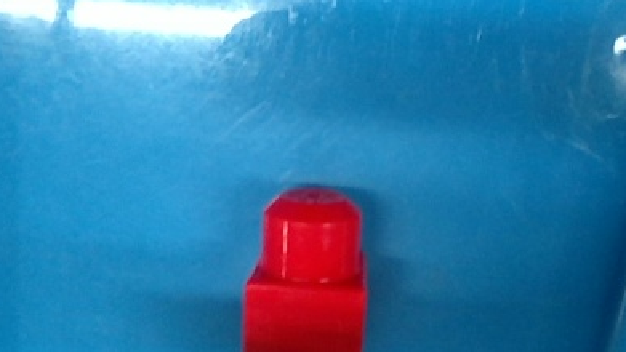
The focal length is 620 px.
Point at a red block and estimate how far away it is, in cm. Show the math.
Position in the image: (308, 285)
Edges: (246, 298), (366, 305)
Apparent size = √((366 − 246)² + (305 − 298)²) = 120 px
True size ≈ 3.0 cm
Distance = focal length × true size / apparent size = 620 × 3.0 / 120 = 15.5 cm
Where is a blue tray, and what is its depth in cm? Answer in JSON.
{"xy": [108, 23], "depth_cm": 17.0}
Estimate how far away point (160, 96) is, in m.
0.175
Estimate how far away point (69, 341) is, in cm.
19.4
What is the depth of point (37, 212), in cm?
18.4
